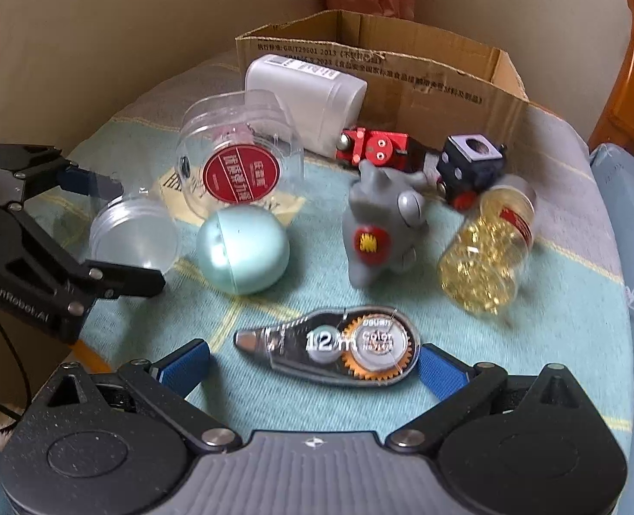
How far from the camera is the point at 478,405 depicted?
0.217 feet

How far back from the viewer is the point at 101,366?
0.452 ft

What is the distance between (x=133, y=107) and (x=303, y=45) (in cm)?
22.9

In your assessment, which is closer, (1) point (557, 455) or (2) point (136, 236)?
(1) point (557, 455)

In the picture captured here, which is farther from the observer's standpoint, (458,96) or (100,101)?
(100,101)

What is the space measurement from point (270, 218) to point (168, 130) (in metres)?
0.188

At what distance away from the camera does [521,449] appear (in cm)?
4.4

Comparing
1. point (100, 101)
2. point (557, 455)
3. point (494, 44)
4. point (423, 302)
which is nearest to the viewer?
point (557, 455)

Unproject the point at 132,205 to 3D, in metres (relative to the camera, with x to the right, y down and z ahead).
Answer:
(-0.093, -0.027, 0.142)

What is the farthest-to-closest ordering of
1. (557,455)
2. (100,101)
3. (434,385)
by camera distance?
(100,101), (434,385), (557,455)

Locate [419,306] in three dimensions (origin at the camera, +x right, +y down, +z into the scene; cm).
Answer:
(5.6, 2.7, 16.8)

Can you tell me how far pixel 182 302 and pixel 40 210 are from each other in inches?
7.74

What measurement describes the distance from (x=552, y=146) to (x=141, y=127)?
47.3 centimetres

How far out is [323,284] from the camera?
6.91 inches

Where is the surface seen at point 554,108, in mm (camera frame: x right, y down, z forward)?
(831, -533, 804)

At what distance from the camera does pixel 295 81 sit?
20.2cm

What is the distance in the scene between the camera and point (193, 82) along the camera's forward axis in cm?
34.2

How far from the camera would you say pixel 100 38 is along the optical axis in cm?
27.2

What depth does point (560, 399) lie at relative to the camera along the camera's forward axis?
0.065 meters

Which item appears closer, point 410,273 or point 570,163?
point 410,273

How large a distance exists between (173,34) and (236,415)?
1.726 ft

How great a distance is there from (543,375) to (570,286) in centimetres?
15.7

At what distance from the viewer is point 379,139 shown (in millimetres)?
189
